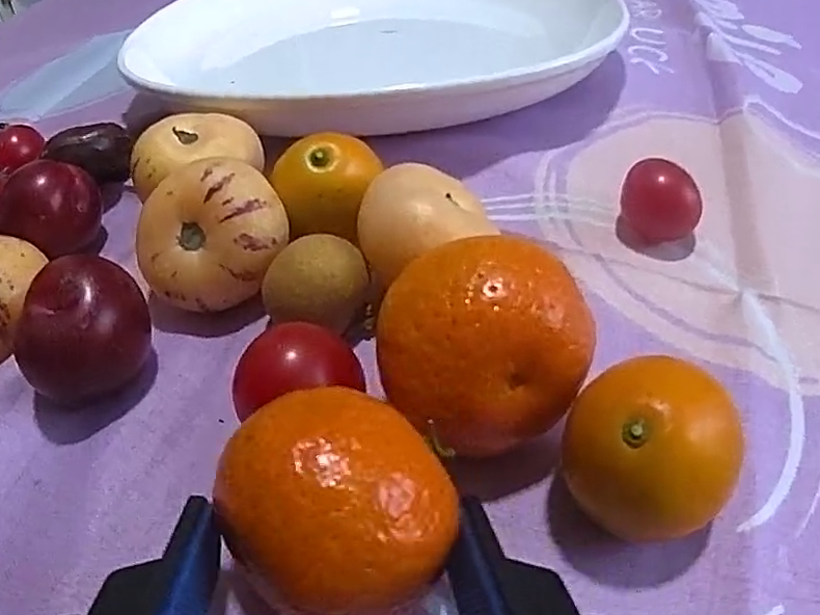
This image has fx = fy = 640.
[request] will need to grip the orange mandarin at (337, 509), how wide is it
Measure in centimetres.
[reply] It's about 4 centimetres across.
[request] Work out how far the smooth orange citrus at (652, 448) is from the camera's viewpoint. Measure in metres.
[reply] Roughly 0.10 metres from the viewpoint.
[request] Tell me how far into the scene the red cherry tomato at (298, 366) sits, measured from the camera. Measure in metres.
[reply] Somewhere near 0.13 metres.
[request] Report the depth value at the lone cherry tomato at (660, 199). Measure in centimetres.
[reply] Depth: 17 centimetres.
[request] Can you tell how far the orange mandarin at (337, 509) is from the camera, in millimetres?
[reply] Looks like 98 millimetres.
